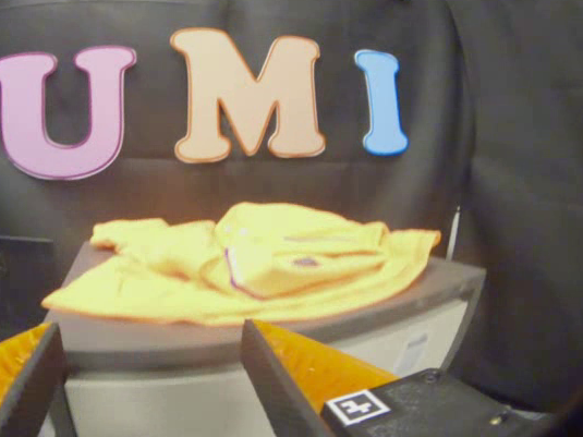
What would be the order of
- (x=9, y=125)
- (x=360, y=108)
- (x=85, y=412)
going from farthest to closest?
(x=360, y=108) → (x=9, y=125) → (x=85, y=412)

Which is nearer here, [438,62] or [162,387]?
[162,387]

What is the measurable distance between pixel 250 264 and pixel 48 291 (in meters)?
0.345

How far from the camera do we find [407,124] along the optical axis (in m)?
0.896

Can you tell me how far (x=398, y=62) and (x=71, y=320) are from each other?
971mm

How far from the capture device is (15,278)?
37.3cm

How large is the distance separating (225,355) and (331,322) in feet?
0.243

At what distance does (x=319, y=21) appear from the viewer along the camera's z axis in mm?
728

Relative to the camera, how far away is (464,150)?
3.381 ft

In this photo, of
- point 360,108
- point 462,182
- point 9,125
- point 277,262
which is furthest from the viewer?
point 462,182

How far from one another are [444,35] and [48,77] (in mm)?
1147

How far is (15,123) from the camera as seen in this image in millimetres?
510

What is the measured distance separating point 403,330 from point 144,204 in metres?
0.557

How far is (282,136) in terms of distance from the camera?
731mm

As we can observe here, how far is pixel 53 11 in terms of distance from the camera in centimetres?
46.9

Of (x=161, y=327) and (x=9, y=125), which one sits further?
(x=9, y=125)

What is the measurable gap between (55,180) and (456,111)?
43.47 inches

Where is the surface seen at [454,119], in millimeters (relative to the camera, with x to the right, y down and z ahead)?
(531, -311, 985)

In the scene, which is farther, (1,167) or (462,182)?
(462,182)

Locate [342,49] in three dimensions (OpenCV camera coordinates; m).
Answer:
(0.154, -0.442, 0.766)

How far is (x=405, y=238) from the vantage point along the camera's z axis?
1.148 ft

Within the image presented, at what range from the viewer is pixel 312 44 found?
0.720m

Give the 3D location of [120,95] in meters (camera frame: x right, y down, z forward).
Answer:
(-0.310, -0.268, 0.576)
